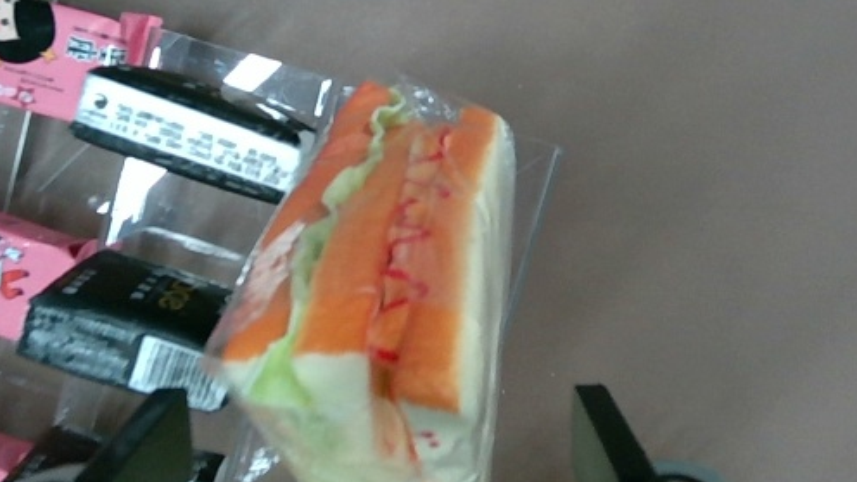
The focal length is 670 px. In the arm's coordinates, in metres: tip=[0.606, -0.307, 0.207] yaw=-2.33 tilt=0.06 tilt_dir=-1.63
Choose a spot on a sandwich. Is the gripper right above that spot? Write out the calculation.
Sandwich: at (387, 320)
Spot straight below the gripper: (387, 393)
Offset right in the picture ≈ 0.002 m
Offset up in the picture ≈ 0.030 m
Picture right, in the arm's axes = (cos(yaw), sin(yaw)) = (cos(-2.33), sin(-2.33)) = (-0.688, -0.725)
Picture up, in the arm's axes = (-sin(yaw), cos(yaw)) = (0.725, -0.688)
Move = offset right × picture right + offset up × picture up = 0.002 × (-0.688, -0.725) + 0.030 × (0.725, -0.688) = (0.020, -0.022) m
Target = tip + move = (0.606, -0.307) + (0.020, -0.022) = (0.626, -0.329) m
Length of the move = √(0.020² + (-0.022)²) = 0.030 m
Lined up (within 0.02 m)? 0.030 ≥ 0.02, so no
